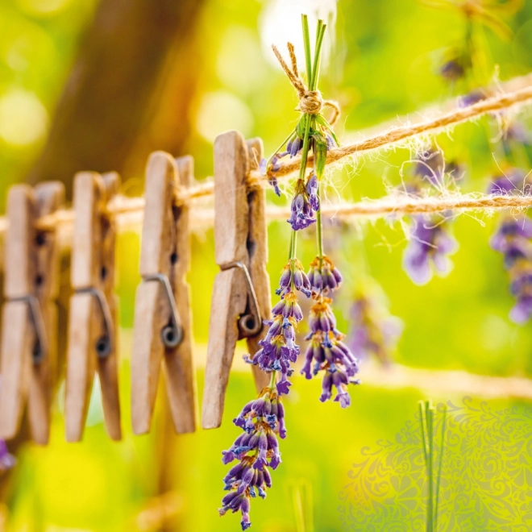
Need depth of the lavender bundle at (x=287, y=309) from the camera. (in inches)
7.7 inches
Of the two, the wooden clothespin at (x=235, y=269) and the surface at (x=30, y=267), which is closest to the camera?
the wooden clothespin at (x=235, y=269)
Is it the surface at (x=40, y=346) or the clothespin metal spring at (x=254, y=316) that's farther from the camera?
the surface at (x=40, y=346)
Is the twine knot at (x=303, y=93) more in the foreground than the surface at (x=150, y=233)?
yes
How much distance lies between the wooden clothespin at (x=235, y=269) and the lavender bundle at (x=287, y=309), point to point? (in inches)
1.5 inches
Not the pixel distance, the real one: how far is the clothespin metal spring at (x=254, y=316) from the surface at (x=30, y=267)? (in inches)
4.4 inches
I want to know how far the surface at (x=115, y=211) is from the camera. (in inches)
11.4 inches
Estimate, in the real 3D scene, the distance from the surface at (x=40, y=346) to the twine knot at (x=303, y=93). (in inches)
5.8 inches
